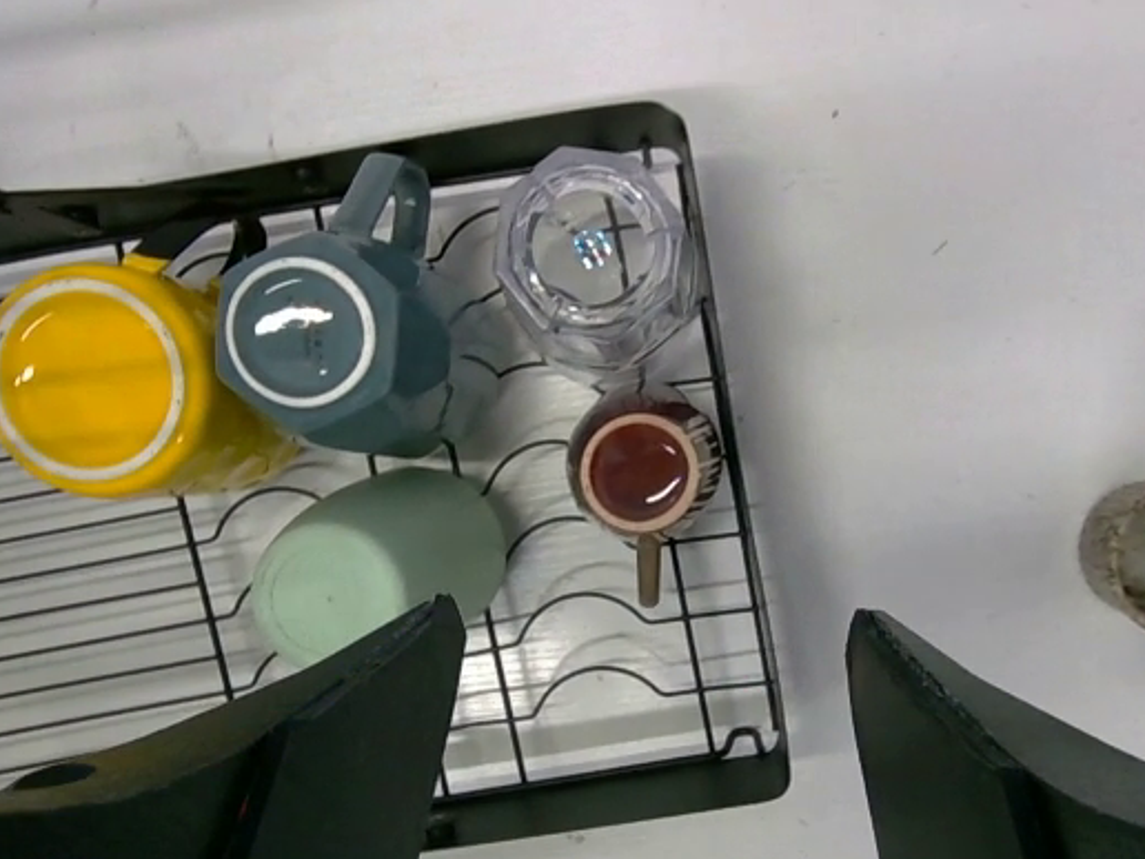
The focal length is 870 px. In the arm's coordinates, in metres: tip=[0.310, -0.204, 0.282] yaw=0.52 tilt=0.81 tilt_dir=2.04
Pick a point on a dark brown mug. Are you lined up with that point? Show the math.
Dark brown mug: at (642, 453)
Spot straight below the gripper: (649, 538)
Offset right in the image ≈ -0.003 m
Offset up in the image ≈ 0.029 m
Image right, in the arm's axes = (cos(yaw), sin(yaw)) = (cos(0.52), sin(0.52)) = (0.868, 0.497)
Image up, in the arm's axes = (-sin(yaw), cos(yaw)) = (-0.497, 0.868)
Move = offset right · image right + offset up · image up = -0.003 · (0.868, 0.497) + 0.029 · (-0.497, 0.868) = (-0.017, 0.024) m
Target = tip + move = (0.310, -0.204) + (-0.017, 0.024) = (0.293, -0.180) m
Length of the move = √((-0.017)² + 0.024²) = 0.029 m
Lined up (within 0.02 m)? 0.029 ≥ 0.02, so no
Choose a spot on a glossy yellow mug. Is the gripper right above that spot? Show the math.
Glossy yellow mug: at (105, 398)
Spot straight below the gripper: (649, 538)
Offset right in the image ≈ -0.189 m
Offset up in the image ≈ 0.047 m
Image right, in the arm's axes = (cos(yaw), sin(yaw)) = (cos(0.52), sin(0.52)) = (0.868, 0.497)
Image up, in the arm's axes = (-sin(yaw), cos(yaw)) = (-0.497, 0.868)
Move = offset right · image right + offset up · image up = -0.189 · (0.868, 0.497) + 0.047 · (-0.497, 0.868) = (-0.187, -0.053) m
Target = tip + move = (0.310, -0.204) + (-0.187, -0.053) = (0.123, -0.257) m
Length of the move = √((-0.187)² + (-0.053)²) = 0.194 m
Lined up (within 0.02 m)? 0.194 ≥ 0.02, so no
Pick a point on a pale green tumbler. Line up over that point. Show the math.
Pale green tumbler: at (411, 536)
Spot straight below the gripper: (649, 538)
Offset right in the image ≈ -0.083 m
Offset up in the image ≈ -0.001 m
Image right, in the arm's axes = (cos(yaw), sin(yaw)) = (cos(0.52), sin(0.52)) = (0.868, 0.497)
Image up, in the arm's axes = (-sin(yaw), cos(yaw)) = (-0.497, 0.868)
Move = offset right · image right + offset up · image up = -0.083 · (0.868, 0.497) + (-0.001) · (-0.497, 0.868) = (-0.072, -0.042) m
Target = tip + move = (0.310, -0.204) + (-0.072, -0.042) = (0.238, -0.246) m
Length of the move = √((-0.072)² + (-0.042)²) = 0.083 m
Lined up already (within 0.02 m)? 0.083 ≥ 0.02, so no
